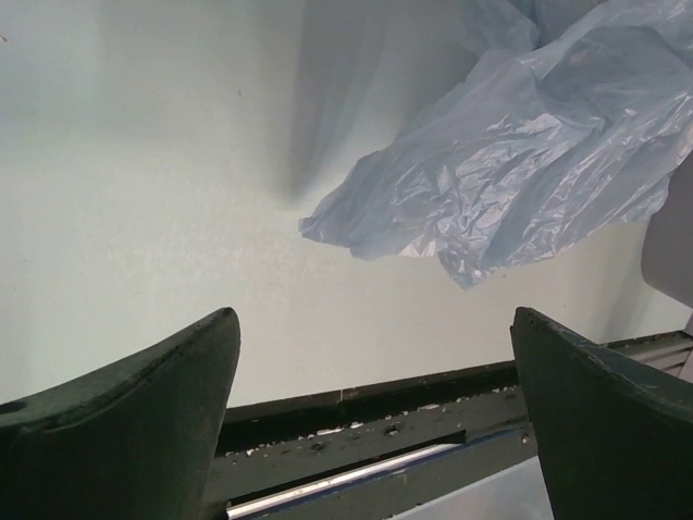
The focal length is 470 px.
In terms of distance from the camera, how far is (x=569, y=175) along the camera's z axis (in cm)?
17.7

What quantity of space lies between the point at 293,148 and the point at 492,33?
13.6 cm

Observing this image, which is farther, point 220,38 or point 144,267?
point 144,267

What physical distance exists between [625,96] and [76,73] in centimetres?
20.9

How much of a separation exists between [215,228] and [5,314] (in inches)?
3.57

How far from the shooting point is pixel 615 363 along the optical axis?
0.093 m

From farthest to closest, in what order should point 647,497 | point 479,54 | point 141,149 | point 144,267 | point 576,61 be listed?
point 479,54
point 144,267
point 141,149
point 576,61
point 647,497

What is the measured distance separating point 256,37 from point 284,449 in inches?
9.87

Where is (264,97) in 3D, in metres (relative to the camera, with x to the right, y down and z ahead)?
(-0.037, -0.075, 0.218)

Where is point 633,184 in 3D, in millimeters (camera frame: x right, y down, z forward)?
(125, -33, 194)

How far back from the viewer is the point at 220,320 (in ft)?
0.441

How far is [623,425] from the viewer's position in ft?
0.255

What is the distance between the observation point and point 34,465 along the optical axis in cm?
6.4

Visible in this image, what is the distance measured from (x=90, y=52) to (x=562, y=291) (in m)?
0.411

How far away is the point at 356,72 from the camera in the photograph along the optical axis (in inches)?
9.28

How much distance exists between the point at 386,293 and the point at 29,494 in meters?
0.257

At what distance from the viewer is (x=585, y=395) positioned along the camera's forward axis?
0.303 feet

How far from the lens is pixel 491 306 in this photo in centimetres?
38.1

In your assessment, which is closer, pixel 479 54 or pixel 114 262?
pixel 114 262

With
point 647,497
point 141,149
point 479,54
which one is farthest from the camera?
point 479,54

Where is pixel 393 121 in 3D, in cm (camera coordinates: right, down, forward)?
(2.6, -7.7, 25.9)

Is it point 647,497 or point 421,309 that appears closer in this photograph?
point 647,497

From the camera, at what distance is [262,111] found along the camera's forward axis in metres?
0.220
